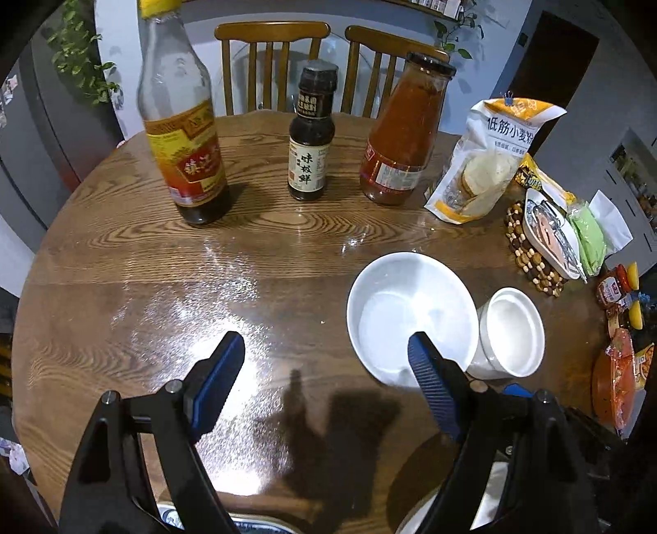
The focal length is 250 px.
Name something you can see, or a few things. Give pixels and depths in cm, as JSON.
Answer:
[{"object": "vinegar bottle", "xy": [180, 135], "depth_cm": 14.9}, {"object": "small dark sauce bottle", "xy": [311, 135], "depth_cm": 20.9}, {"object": "smaller deep white bowl", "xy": [513, 332], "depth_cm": 20.1}, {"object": "flour bag", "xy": [492, 159], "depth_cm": 21.7}, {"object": "cutlery dish", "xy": [541, 242], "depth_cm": 26.3}, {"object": "wide white bowl", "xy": [411, 316], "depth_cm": 22.6}]

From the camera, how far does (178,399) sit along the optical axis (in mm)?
65

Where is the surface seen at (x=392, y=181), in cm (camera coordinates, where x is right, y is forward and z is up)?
(6.9, 25.8, 9.5)

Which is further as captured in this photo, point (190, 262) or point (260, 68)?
point (260, 68)

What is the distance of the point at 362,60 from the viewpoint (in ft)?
2.650

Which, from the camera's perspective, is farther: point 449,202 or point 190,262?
point 449,202

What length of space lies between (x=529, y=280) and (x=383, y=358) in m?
0.264

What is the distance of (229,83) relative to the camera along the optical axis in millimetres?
753

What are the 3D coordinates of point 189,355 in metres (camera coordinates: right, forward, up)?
(-0.123, 0.186, -0.077)

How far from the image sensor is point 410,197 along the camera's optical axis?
31.6cm

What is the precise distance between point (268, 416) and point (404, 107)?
29.6 cm

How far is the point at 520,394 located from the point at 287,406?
180mm

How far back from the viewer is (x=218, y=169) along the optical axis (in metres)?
0.210

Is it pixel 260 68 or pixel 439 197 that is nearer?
pixel 439 197

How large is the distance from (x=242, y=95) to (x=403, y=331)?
116.9cm

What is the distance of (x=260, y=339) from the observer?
0.669 feet

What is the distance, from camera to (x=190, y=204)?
21.4cm

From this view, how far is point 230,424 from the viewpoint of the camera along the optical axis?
0.165 meters
